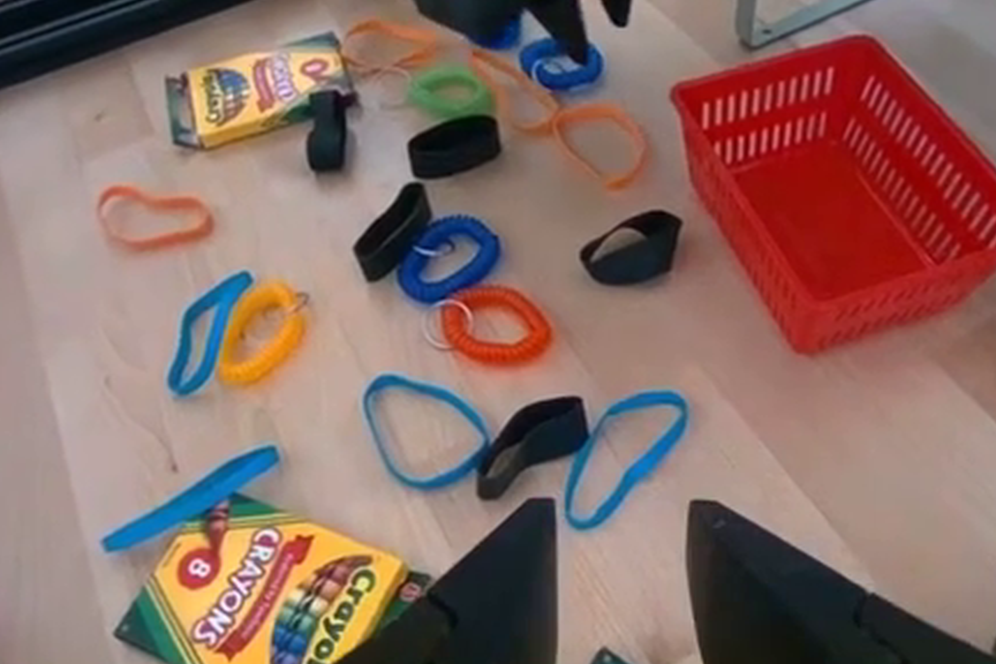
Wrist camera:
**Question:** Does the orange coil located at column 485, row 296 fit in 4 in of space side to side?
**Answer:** yep

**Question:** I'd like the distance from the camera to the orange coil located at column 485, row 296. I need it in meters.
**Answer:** 0.379 m

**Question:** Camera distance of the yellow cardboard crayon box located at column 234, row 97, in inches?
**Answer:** 18.4 in

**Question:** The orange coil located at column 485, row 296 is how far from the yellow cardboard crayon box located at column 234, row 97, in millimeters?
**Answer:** 233 mm

